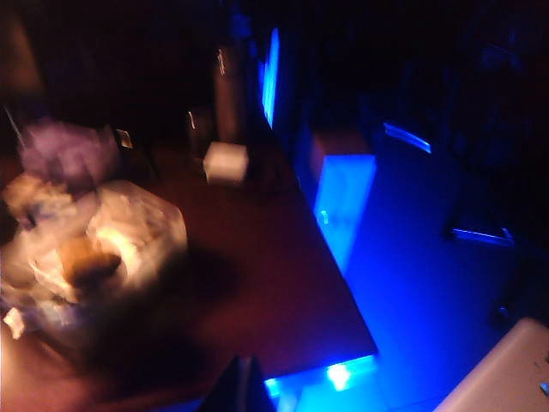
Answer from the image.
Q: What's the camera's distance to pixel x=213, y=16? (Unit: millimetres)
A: Roughly 1001 millimetres from the viewpoint.
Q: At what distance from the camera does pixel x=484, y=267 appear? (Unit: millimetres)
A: That's 1716 millimetres.
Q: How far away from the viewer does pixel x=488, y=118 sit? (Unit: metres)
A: Roughly 2.092 metres from the viewpoint.
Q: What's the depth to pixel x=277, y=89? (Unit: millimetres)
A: I'd estimate 1132 millimetres.
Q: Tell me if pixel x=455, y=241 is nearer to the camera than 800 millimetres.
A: No.
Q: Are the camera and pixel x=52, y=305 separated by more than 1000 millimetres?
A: No.
